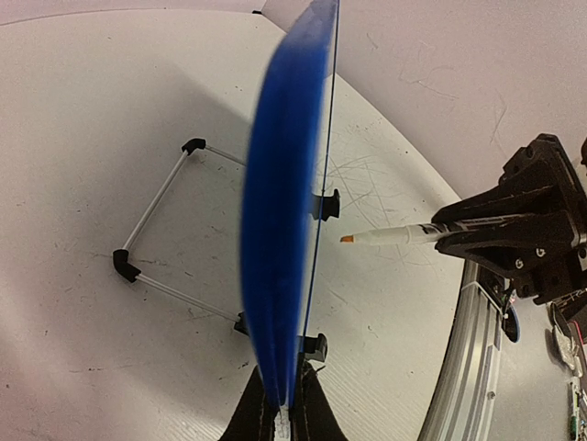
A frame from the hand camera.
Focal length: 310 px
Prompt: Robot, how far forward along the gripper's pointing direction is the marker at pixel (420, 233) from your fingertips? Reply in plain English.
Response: The approach depth from the fingertips to the marker at pixel (420, 233) is about 7.1 cm.

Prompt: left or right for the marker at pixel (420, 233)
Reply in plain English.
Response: Aligning the TCP with the marker at pixel (420, 233) requires a shift to the right.

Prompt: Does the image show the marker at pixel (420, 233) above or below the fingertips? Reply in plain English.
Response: In the image, the marker at pixel (420, 233) is above the fingertips.

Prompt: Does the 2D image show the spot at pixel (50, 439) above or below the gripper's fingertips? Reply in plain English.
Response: The spot at pixel (50, 439) appears below the gripper's fingertips in the 2D image.

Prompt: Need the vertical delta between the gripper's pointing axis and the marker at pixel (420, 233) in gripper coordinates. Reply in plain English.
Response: The up/down offset of the marker at pixel (420, 233) from the tool axis, in the gripper's frame, is 1.3 cm up.

